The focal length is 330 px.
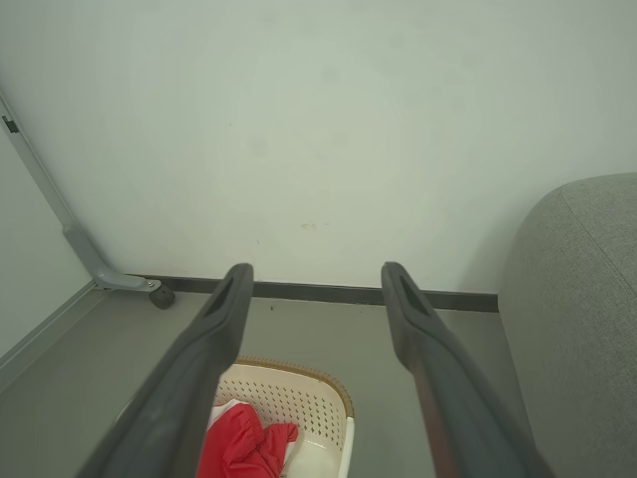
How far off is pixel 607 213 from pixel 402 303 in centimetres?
37.2

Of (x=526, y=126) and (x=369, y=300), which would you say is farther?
(x=369, y=300)

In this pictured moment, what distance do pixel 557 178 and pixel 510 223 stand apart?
95mm

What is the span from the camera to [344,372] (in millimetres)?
581

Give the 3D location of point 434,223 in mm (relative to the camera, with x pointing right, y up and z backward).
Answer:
(209, 28, -576)

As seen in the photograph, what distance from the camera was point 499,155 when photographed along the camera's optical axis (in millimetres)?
488

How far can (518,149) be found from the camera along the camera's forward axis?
1.554 feet

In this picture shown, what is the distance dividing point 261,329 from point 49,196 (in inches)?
23.30

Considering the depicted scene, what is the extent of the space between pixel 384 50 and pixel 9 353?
943 millimetres

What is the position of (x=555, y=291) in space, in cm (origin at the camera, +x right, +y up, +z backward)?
(25.6, -5.6, -33.3)

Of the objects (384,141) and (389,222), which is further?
(389,222)

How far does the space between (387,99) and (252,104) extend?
22.2 cm

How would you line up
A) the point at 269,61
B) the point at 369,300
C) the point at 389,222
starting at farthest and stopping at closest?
the point at 369,300 → the point at 389,222 → the point at 269,61

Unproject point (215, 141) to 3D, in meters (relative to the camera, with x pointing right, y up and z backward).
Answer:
(-0.186, 0.177, -0.617)

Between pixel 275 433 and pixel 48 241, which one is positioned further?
pixel 48 241

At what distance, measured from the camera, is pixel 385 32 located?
17.75 inches

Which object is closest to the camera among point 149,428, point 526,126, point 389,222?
point 149,428

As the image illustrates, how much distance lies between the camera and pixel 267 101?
55.1 centimetres

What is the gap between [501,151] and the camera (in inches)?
19.04

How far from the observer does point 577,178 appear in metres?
0.468

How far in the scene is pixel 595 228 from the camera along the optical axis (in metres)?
0.320

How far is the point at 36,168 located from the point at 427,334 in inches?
37.85

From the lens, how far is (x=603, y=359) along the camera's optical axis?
0.242 meters
